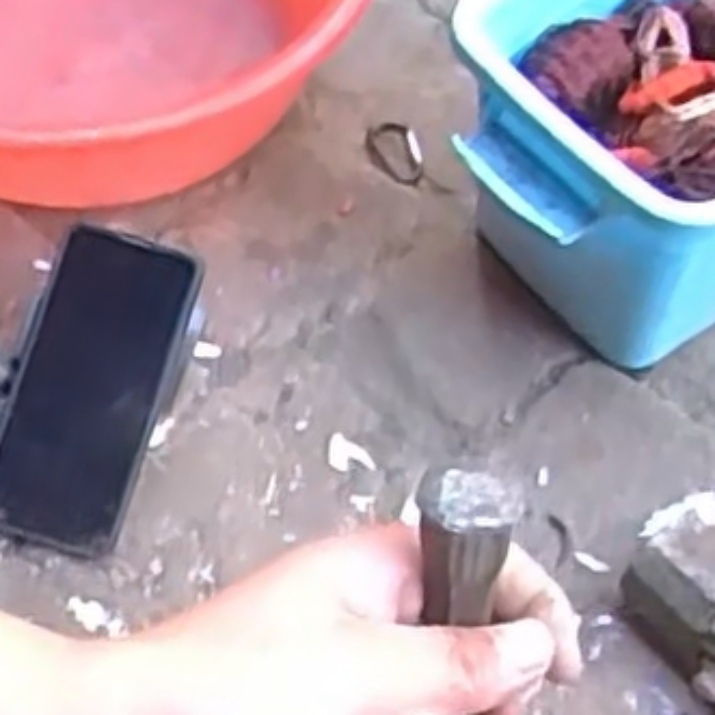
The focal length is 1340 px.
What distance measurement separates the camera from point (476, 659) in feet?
1.061

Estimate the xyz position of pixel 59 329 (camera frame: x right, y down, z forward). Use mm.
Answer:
(-156, -15, 704)

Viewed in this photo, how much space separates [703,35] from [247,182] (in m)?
0.286

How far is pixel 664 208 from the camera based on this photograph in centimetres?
61.0

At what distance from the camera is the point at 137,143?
70.9cm

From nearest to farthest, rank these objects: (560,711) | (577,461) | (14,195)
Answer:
(560,711)
(577,461)
(14,195)

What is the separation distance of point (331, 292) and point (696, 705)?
0.307 metres

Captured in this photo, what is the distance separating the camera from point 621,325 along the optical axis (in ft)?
2.356

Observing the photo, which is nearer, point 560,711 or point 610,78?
point 560,711

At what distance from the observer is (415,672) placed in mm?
313

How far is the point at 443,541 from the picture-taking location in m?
0.314

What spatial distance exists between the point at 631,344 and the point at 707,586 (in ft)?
0.531

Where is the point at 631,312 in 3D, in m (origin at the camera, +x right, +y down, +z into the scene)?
(0.145, -0.024, 0.702)

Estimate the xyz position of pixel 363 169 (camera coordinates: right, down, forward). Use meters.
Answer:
(0.004, -0.118, 0.838)

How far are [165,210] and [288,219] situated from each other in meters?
0.081

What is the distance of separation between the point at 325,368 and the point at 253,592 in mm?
447

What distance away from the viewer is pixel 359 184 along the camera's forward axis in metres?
0.823

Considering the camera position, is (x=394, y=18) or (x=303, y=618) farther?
(x=394, y=18)

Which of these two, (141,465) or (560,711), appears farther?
(141,465)

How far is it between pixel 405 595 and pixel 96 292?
399 millimetres

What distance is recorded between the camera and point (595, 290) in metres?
0.709

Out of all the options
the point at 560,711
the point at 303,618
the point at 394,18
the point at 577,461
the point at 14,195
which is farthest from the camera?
the point at 394,18

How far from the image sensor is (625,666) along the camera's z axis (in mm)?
637
